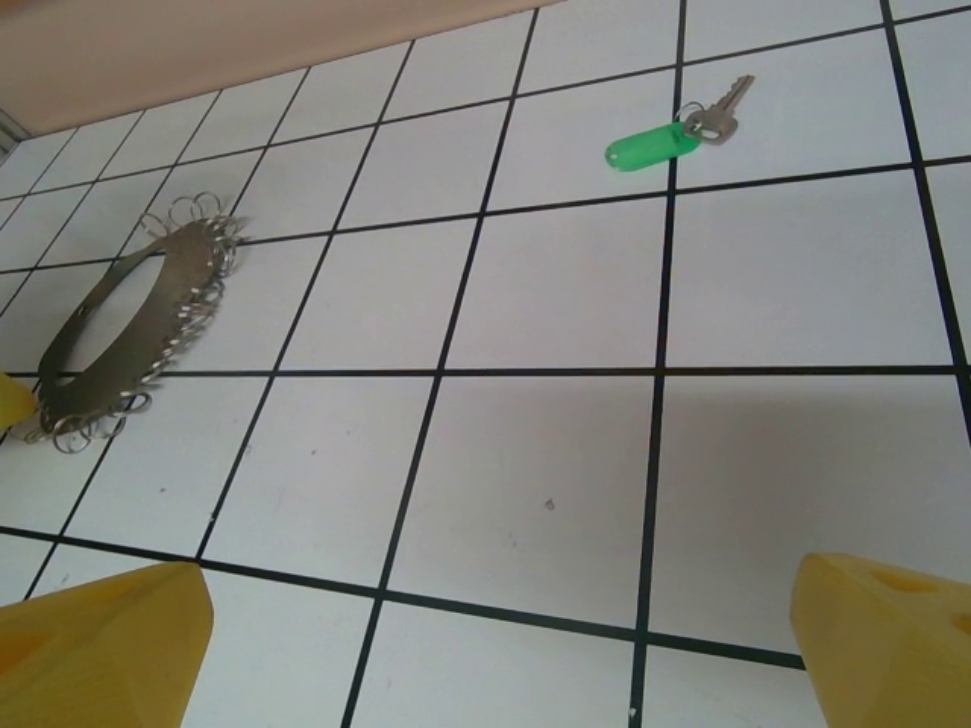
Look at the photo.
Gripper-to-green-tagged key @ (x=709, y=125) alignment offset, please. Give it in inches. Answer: Right 4.3 inches / up 1.9 inches
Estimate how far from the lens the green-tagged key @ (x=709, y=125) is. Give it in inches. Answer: 11.8 inches
